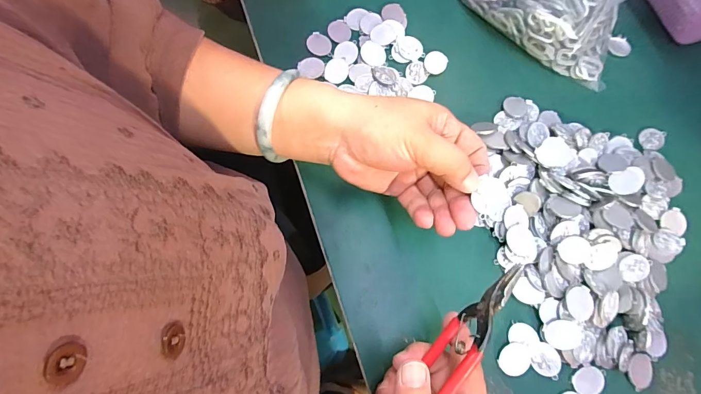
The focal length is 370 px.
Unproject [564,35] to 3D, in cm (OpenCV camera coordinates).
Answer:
(19.8, -14.9, 33.8)

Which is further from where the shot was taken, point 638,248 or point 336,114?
point 638,248

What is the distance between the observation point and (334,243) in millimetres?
306

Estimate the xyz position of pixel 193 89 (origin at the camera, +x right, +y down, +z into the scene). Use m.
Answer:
(-0.110, -0.075, 0.255)

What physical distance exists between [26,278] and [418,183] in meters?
0.220

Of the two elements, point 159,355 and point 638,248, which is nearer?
point 159,355

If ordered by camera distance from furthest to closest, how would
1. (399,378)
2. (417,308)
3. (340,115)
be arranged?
(417,308)
(340,115)
(399,378)

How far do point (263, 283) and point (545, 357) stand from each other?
228mm

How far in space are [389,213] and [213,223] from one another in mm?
173

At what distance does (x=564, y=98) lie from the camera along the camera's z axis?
1.167ft

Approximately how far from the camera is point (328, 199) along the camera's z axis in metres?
0.318

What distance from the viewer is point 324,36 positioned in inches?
13.91

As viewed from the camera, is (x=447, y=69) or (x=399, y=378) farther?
(x=447, y=69)

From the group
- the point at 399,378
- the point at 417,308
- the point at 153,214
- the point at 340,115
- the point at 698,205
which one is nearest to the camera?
the point at 153,214

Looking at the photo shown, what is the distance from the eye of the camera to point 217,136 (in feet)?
0.890

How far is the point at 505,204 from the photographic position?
1.016 feet

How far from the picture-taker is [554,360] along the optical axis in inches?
11.12

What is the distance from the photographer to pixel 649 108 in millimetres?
358

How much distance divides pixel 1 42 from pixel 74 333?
0.390 ft

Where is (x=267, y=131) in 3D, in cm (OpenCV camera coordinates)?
(-5.7, -4.5, 25.0)

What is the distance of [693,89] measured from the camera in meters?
0.365

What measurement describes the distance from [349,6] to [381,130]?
201 millimetres

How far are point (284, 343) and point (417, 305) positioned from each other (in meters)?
0.111
